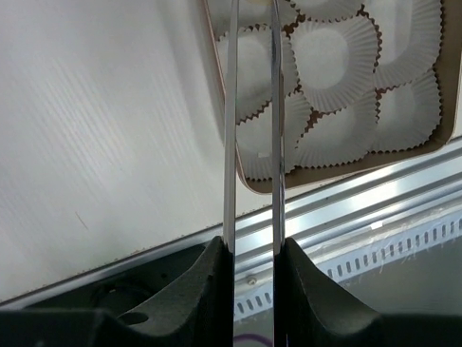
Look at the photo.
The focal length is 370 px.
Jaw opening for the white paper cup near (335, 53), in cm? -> 6.2 centimetres wide.
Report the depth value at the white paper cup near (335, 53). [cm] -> It's roughly 30.1 centimetres from the lens.
